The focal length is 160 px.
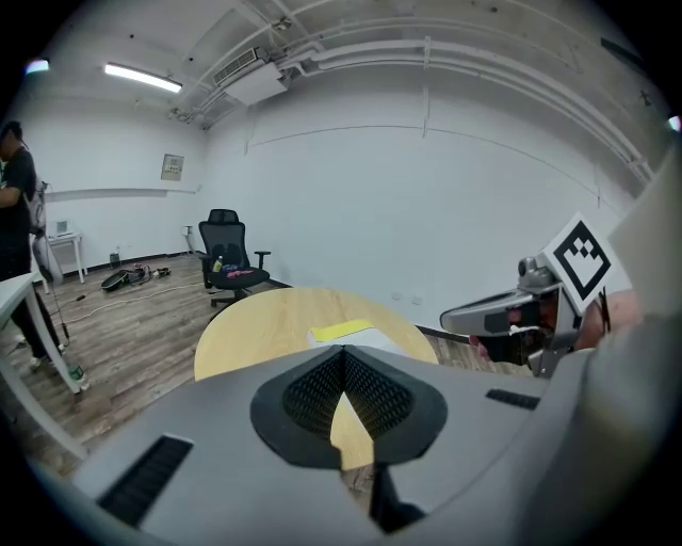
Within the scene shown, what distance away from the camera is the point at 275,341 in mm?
331

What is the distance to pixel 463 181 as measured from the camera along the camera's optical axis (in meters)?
1.248

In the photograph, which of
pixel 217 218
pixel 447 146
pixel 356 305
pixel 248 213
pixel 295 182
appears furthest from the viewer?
pixel 248 213

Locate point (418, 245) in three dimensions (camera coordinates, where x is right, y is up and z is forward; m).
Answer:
(0.758, 0.257, 1.527)

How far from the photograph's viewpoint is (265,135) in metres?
1.914

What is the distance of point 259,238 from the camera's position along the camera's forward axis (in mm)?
2246

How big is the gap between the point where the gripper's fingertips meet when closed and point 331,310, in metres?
0.405

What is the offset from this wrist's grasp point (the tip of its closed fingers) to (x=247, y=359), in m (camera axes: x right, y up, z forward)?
(-0.194, -0.120, 0.154)

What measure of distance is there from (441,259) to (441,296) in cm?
39.3

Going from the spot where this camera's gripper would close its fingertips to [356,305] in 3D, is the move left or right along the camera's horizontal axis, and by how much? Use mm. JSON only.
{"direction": "right", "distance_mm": 40}

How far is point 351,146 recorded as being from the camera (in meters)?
1.558

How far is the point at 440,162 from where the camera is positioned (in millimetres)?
1286

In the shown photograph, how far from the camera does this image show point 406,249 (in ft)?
5.163

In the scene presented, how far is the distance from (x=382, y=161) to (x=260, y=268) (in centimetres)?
170.7

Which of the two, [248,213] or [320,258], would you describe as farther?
[248,213]

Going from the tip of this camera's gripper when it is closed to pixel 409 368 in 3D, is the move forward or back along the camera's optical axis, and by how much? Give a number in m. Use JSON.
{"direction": "back", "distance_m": 0.043}

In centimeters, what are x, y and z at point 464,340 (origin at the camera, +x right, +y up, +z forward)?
(133.2, -76.7, 144.8)

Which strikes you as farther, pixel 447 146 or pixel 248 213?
pixel 248 213

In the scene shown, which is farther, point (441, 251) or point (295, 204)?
point (295, 204)

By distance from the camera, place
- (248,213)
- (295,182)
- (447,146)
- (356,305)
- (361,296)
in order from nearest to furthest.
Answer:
(356,305) → (361,296) → (447,146) → (295,182) → (248,213)

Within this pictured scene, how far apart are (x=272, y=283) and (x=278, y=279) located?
14.5cm

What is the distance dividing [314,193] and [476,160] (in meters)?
1.817

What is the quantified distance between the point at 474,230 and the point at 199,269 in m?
3.999

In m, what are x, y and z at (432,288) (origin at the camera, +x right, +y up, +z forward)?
(0.927, -0.180, 1.547)

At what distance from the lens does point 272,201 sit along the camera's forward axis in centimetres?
204.9

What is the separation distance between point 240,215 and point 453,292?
10.462ft

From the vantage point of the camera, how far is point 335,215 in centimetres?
177.5
